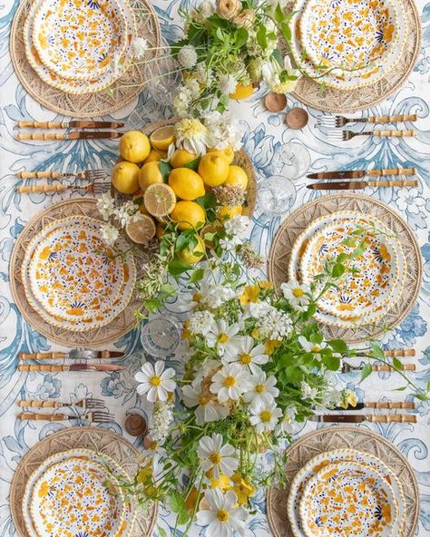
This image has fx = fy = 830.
The silver knife blade at (338,185) is how far from the camera? Use m.
Answer:
1.93
Which one is deeper in the image, the halved lemon at (160,200) or pixel (22,181)?
Answer:
pixel (22,181)
How far back from the lens is the floral dinner plate at (361,270)? Use m.
Answer:
1.92
What's the depth to the woven placemat at (367,208)? Use m.
Answer:
1.93
Depth reading at the pile of lemon at (171,185)? Use m.
Answer:
1.74
